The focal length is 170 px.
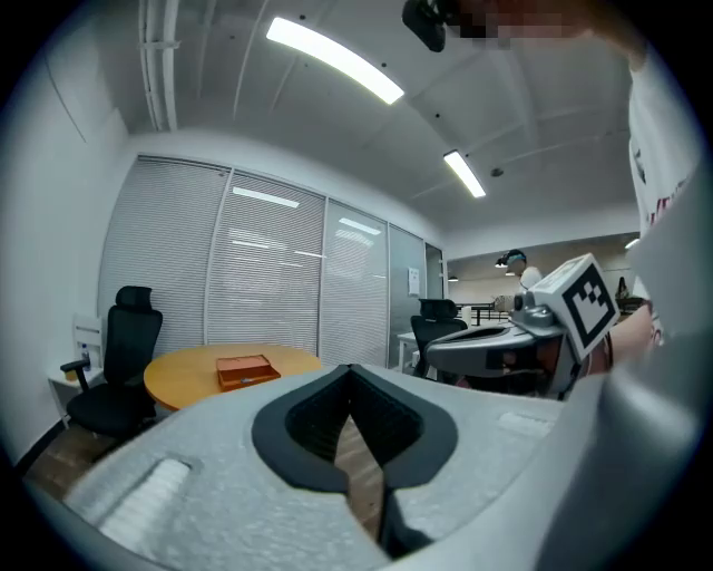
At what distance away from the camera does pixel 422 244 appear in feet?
10.601

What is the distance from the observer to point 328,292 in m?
1.891

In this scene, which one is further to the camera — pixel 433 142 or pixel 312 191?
pixel 433 142

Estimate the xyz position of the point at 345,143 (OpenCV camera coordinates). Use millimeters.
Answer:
(-151, -2201, 2181)

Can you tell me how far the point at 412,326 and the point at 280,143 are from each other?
2561 millimetres

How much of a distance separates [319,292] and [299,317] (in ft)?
1.135

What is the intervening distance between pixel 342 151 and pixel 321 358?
286.8 cm

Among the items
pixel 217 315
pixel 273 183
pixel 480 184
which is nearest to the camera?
pixel 217 315

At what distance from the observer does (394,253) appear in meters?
2.660

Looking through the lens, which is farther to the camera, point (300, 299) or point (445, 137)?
point (445, 137)

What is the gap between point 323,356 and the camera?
1.791 meters

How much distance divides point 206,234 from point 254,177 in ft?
2.523

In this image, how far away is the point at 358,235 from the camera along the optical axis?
2.220m

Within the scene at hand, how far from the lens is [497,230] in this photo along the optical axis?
3.103 meters

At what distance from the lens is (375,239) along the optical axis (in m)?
2.424

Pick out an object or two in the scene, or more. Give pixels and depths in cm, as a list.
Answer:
- box (245, 369): 63.9 cm

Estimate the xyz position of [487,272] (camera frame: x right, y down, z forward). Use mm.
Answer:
(4247, -355, 4607)

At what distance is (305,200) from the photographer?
1.792 metres
